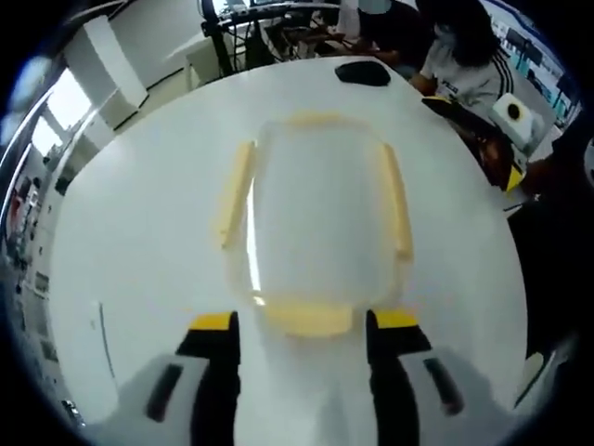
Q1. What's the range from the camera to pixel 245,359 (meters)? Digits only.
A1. 0.128

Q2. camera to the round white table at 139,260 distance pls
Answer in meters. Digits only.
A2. 0.173

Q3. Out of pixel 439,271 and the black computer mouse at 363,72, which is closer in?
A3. pixel 439,271

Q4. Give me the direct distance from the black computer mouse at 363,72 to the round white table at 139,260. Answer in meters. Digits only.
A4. 0.424

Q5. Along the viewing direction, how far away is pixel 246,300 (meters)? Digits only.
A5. 0.147

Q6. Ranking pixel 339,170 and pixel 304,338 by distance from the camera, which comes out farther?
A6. pixel 339,170

